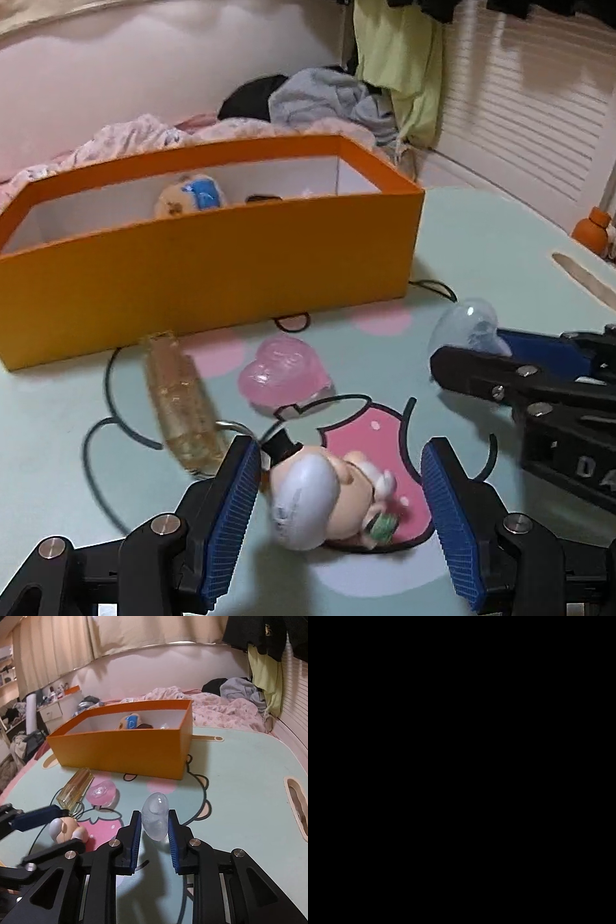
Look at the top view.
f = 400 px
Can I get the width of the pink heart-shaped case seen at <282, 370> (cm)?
about 3.7 centimetres

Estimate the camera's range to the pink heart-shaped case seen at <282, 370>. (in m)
about 0.168 metres

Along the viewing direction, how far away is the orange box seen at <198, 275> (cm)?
about 17.6 centimetres

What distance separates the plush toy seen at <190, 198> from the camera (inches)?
about 9.4 inches

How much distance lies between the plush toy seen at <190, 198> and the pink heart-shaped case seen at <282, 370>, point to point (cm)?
about 14.8 centimetres

